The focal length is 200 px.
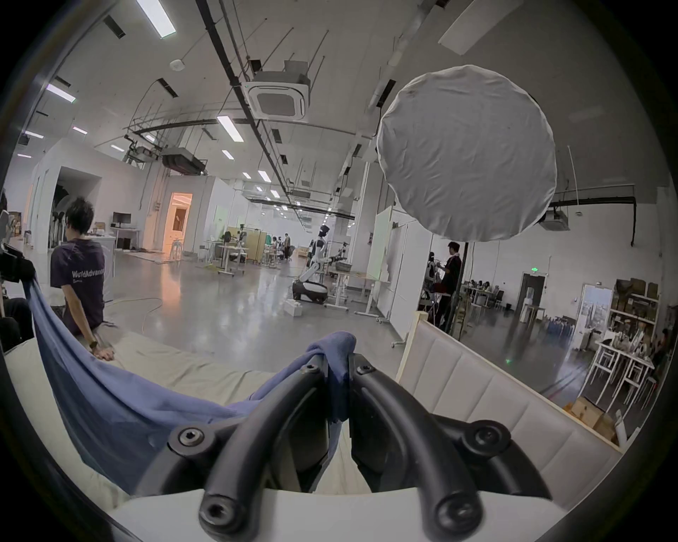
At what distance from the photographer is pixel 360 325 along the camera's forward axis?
123.88 inches

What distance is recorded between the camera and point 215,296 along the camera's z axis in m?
3.113

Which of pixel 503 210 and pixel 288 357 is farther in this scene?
pixel 288 357

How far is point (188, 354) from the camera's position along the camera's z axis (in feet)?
2.468

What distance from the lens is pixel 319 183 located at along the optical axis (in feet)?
23.073

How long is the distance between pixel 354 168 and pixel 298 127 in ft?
7.785

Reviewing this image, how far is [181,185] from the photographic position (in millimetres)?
5283

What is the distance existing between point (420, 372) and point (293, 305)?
2515 millimetres

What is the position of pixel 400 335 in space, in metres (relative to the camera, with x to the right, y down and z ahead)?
(0.876, 0.930, 2.706)

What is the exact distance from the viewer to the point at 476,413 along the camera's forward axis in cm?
40.9

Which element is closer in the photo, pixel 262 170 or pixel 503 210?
pixel 503 210

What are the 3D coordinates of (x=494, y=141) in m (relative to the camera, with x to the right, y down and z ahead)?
(0.606, -0.505, 0.512)

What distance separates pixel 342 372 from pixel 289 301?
3210 mm

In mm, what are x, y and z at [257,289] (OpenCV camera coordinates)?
(-1740, 399, 4030)

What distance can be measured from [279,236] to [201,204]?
3.081m

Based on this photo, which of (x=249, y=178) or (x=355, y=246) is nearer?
(x=355, y=246)

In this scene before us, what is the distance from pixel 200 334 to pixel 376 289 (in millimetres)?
3565

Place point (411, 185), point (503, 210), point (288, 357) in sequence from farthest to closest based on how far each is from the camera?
point (288, 357) > point (411, 185) > point (503, 210)

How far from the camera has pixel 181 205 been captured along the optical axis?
5469mm

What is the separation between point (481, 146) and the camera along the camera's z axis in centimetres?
55.7

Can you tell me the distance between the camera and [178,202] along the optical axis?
540.6 cm

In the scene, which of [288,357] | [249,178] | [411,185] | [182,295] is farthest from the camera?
[249,178]

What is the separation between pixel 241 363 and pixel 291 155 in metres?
7.241
